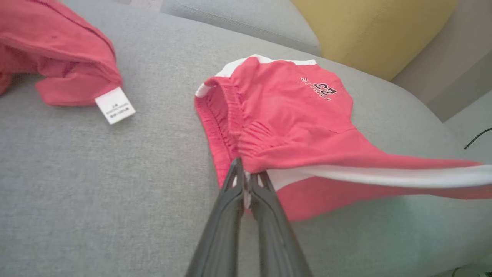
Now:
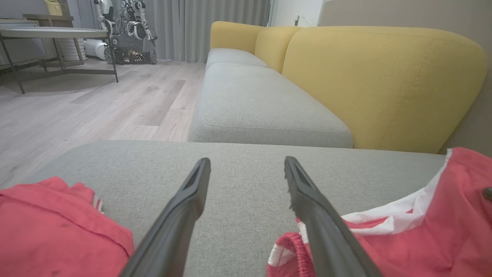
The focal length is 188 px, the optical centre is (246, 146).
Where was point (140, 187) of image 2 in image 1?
[114, 28]
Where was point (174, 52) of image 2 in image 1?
out of view
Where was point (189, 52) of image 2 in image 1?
out of view
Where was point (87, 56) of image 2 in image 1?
out of view
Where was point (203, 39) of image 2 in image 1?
out of view
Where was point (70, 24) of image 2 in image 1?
out of view
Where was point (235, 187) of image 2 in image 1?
[203, 47]
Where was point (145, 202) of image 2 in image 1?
[119, 39]
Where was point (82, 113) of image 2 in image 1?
out of view
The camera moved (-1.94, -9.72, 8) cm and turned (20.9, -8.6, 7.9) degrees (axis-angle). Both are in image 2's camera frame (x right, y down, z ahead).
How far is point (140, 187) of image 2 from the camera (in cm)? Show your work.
Same point in image 1: (114, 28)
Lens distortion: too large to triangulate
Depth ~ 26.5 cm
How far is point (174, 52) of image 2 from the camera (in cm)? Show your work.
Same point in image 1: out of view, so can't triangulate
Depth ~ 325.9 cm
